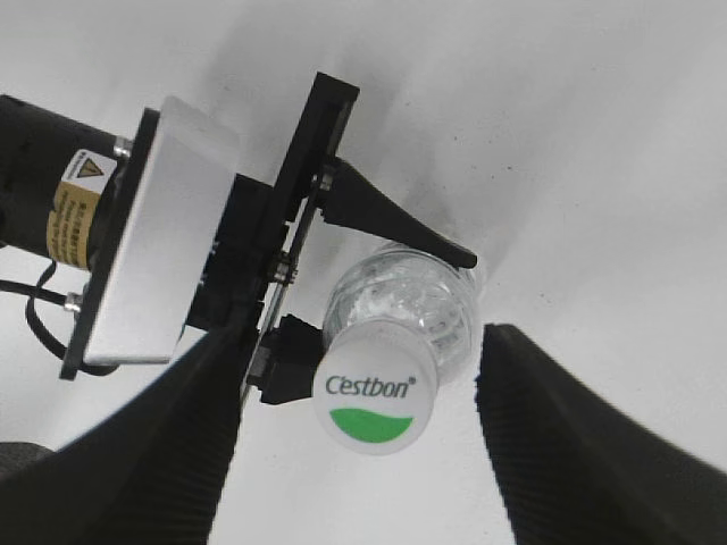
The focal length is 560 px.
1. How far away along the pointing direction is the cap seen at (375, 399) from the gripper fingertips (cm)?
0.9 centimetres
